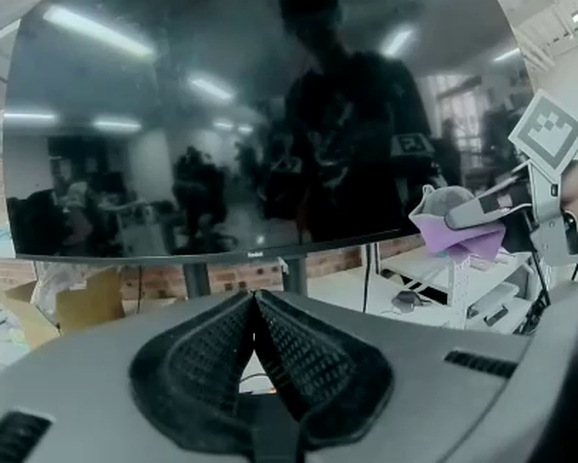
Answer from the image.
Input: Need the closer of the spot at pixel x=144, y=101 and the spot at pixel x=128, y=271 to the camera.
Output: Weighing the spot at pixel x=144, y=101 against the spot at pixel x=128, y=271 for camera distance, the nearer is the spot at pixel x=144, y=101.
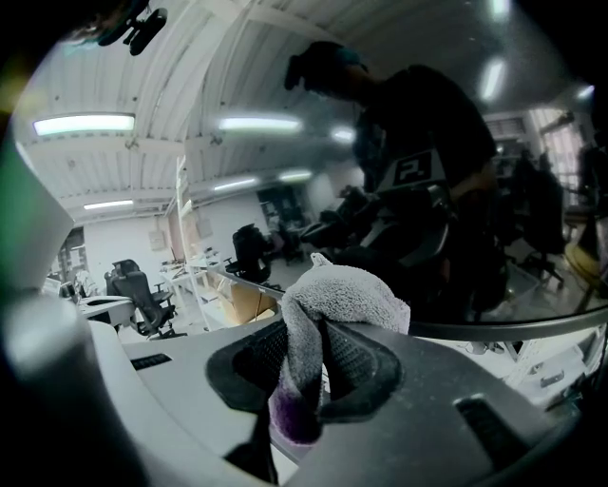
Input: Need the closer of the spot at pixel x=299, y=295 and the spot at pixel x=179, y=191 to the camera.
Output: Weighing the spot at pixel x=299, y=295 against the spot at pixel x=179, y=191 for camera distance, the nearer is the spot at pixel x=299, y=295.
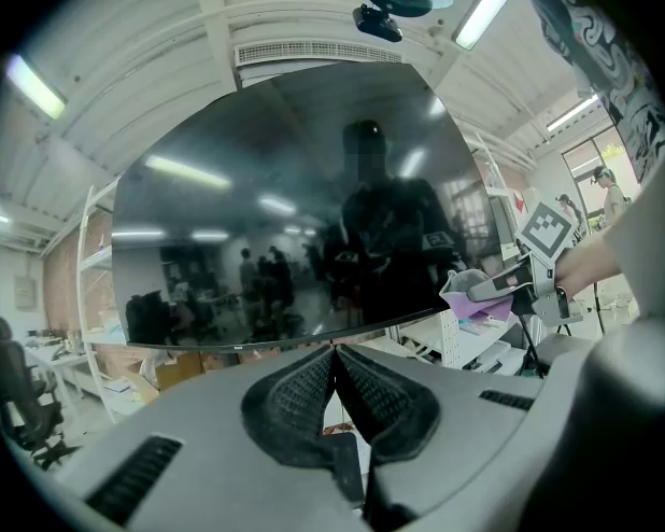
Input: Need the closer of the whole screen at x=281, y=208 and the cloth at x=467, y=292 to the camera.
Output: Weighing the whole screen at x=281, y=208 against the cloth at x=467, y=292 for camera distance, the nearer is the cloth.
